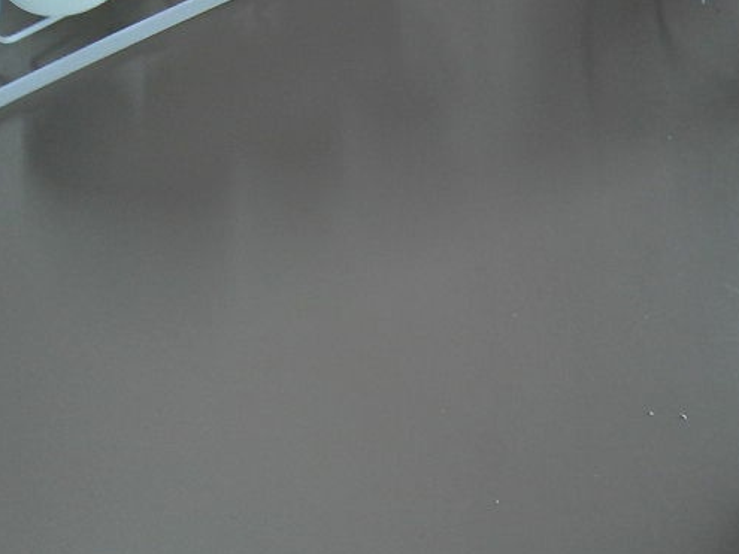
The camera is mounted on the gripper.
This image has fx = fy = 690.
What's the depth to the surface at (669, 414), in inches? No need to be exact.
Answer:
About 13in.
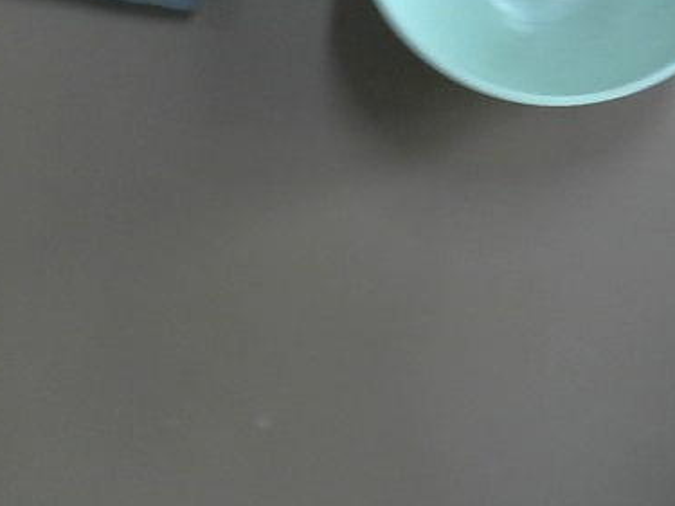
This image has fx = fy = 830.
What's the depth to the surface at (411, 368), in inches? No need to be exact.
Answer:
About 13in.
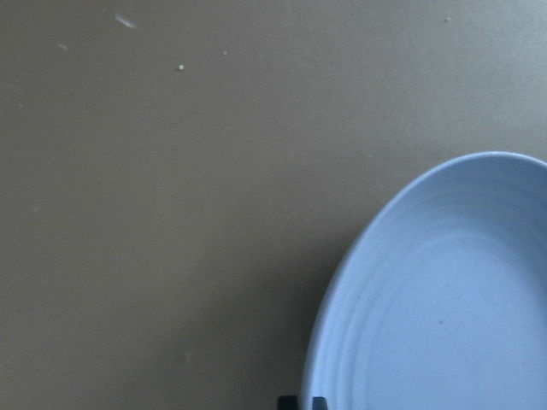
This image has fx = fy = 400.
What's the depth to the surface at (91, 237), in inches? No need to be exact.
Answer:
About 7in.
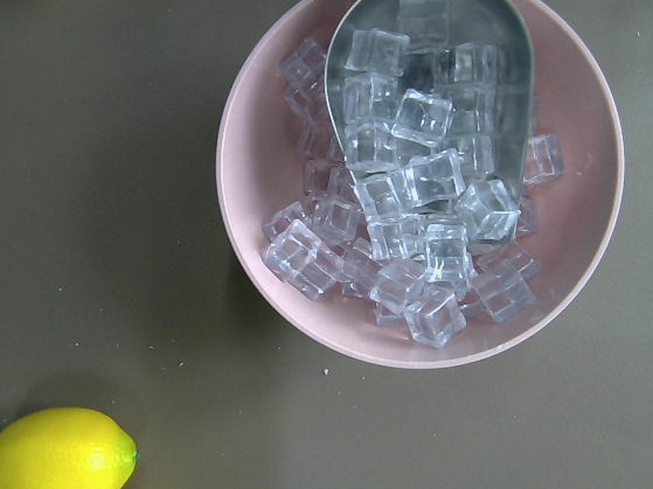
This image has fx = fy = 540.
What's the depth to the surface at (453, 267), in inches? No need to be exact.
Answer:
About 11in.
